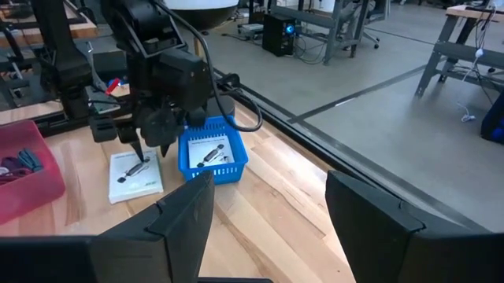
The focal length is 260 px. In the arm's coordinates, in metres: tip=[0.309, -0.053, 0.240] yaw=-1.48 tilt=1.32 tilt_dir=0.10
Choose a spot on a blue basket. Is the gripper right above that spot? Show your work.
Blue basket: at (210, 156)
Where the gripper would land: below the image
Gap right in the image ≈ -0.095 m
Gap up in the image ≈ 0.304 m
Image right, in the arm's axes = (cos(yaw), sin(yaw)) = (cos(-1.48), sin(-1.48)) = (0.091, -0.996)
Image up, in the arm's axes = (-sin(yaw), cos(yaw)) = (0.996, 0.091)
Move = gap right × image right + gap up × image up = -0.095 × (0.091, -0.996) + 0.304 × (0.996, 0.091) = (0.294, 0.122) m
Goal = tip + move = (0.309, -0.053) + (0.294, 0.122) = (0.603, 0.069) m
Distance to move = √(0.294² + 0.122²) = 0.318 m
Lined up (within 0.02 m)? 0.318 ≥ 0.02, so no
